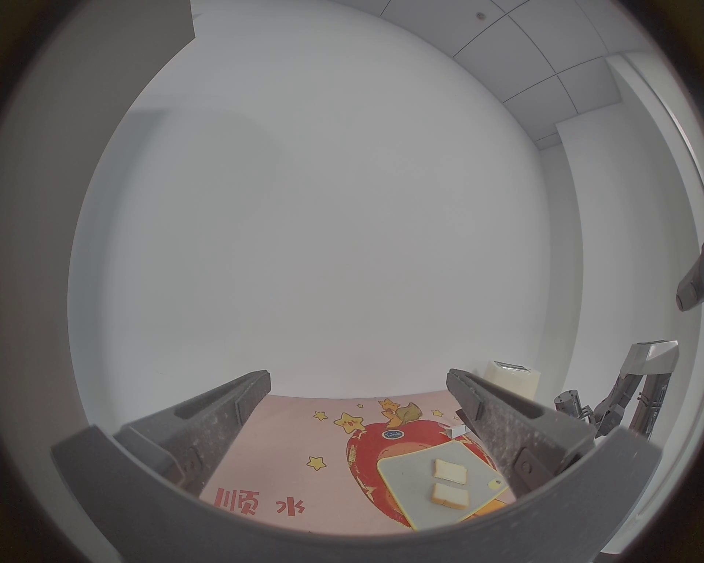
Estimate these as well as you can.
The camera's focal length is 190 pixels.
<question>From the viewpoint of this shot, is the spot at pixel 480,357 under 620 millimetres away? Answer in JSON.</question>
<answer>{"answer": false}</answer>
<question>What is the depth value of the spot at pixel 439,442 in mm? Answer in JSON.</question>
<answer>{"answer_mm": 372}</answer>
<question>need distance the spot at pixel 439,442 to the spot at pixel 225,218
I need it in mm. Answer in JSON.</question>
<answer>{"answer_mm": 795}</answer>
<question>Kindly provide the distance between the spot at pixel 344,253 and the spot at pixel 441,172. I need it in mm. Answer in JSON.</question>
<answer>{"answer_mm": 508}</answer>
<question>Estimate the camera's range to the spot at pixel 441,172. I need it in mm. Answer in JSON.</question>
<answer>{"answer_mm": 635}</answer>
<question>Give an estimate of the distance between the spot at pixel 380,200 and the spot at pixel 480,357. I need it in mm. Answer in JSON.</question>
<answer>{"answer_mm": 842}</answer>
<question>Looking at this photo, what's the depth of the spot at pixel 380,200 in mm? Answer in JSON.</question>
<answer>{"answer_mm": 565}</answer>
